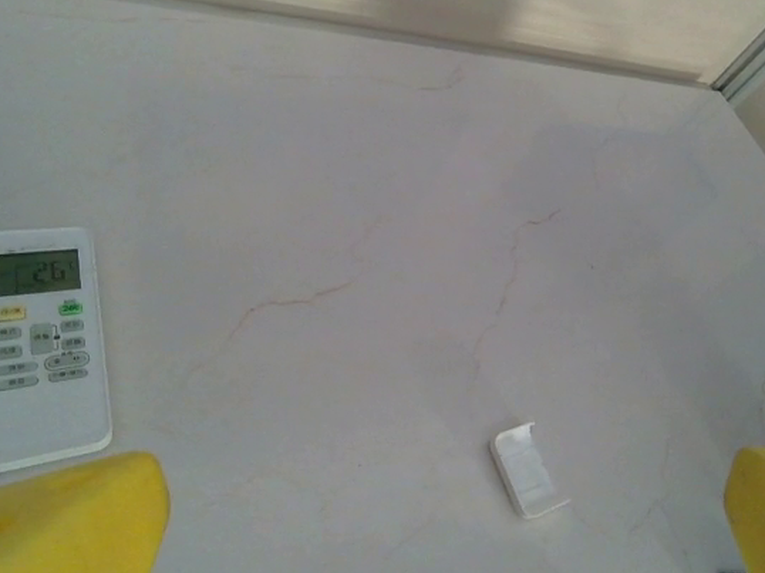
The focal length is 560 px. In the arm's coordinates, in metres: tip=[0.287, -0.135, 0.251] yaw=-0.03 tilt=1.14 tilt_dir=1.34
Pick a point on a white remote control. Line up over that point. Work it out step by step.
White remote control: at (44, 393)
Going straight down, the gripper lands: below the picture
Offset right in the picture ≈ -0.123 m
Offset up in the picture ≈ 0.091 m
Picture right, in the arm's axes = (cos(yaw), sin(yaw)) = (cos(-0.03), sin(-0.03)) = (1.000, -0.030)
Picture up, in the arm's axes = (-sin(yaw), cos(yaw)) = (0.030, 1.000)
Move = offset right · picture right + offset up · picture up = -0.123 · (1.000, -0.030) + 0.091 · (0.030, 1.000) = (-0.120, 0.095) m
Target = tip + move = (0.287, -0.135) + (-0.120, 0.095) = (0.167, -0.040) m
Distance to move = √((-0.120)² + 0.095²) = 0.153 m
Already lined up (within 0.02 m)? 0.153 ≥ 0.02, so no
